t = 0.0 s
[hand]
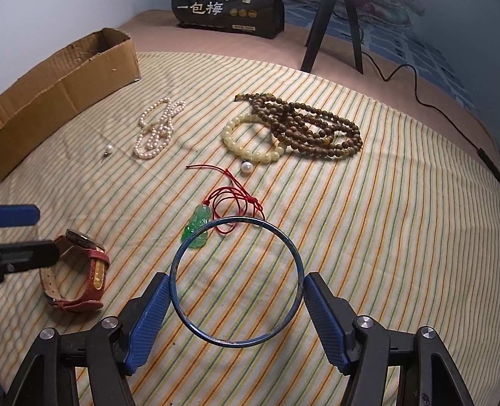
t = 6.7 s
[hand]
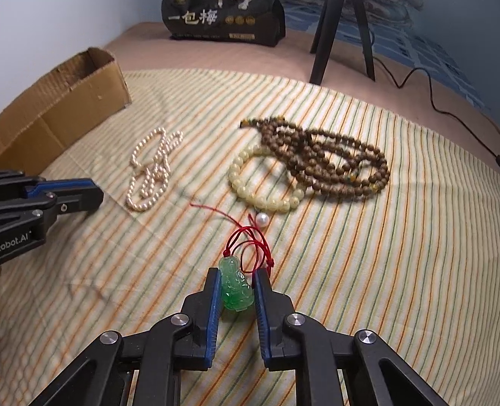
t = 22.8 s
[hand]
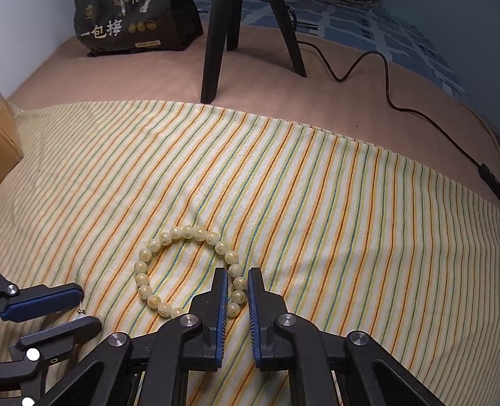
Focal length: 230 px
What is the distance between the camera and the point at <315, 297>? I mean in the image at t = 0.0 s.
The point at <315, 297> lies at roughly 9.2 cm from the camera.
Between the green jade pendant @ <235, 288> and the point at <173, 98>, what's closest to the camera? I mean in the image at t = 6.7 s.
Between the green jade pendant @ <235, 288> and the point at <173, 98>, the one more in the foreground is the green jade pendant @ <235, 288>.
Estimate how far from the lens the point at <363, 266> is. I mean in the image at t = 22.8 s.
The point at <363, 266> is at a depth of 12.0 cm.
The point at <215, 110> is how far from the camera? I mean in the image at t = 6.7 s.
From the lens, the point at <215, 110> is about 21.5 cm away.
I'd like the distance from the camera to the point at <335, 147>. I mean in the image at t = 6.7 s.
The range from the camera to the point at <335, 147> is 18.2 cm.
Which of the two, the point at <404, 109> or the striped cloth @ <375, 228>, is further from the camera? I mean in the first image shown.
Of the point at <404, 109> and the striped cloth @ <375, 228>, the more distant from the viewpoint is the point at <404, 109>.
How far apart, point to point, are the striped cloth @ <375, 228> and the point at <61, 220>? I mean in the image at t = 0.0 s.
The Euclidean distance from the striped cloth @ <375, 228> to the point at <61, 220> measures 25.1 cm.
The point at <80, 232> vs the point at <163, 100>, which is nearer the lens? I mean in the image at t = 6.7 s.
Weighing the point at <80, 232> against the point at <163, 100> for camera distance, the nearer is the point at <80, 232>.
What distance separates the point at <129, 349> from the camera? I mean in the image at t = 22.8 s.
The point at <129, 349> sits 5.6 cm from the camera.
